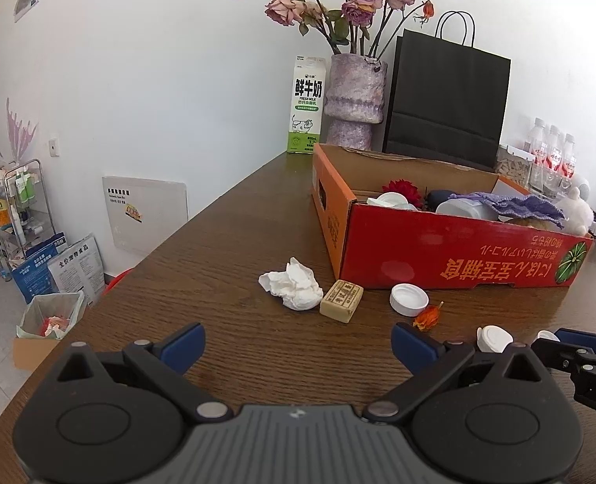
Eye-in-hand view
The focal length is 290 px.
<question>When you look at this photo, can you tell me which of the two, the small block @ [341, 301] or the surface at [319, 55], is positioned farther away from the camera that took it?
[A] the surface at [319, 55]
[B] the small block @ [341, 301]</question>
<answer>A</answer>
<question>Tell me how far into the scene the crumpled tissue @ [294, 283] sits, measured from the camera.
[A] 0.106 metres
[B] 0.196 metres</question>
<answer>B</answer>
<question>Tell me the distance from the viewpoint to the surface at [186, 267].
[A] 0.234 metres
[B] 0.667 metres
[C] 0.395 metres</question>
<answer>A</answer>
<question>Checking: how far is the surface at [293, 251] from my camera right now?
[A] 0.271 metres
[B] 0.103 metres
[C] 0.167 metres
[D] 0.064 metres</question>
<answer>A</answer>
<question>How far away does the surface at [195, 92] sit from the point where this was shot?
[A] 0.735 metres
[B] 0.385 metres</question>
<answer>A</answer>
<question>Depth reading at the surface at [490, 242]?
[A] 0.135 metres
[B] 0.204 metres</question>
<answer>B</answer>
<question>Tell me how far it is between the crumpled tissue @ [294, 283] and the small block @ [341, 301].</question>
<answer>0.034 metres</answer>
